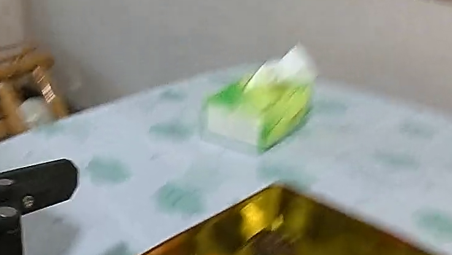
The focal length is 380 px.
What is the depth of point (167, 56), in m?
1.34
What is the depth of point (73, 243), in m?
0.30
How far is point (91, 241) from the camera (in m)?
0.30
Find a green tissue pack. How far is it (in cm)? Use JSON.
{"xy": [262, 107], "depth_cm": 45.8}
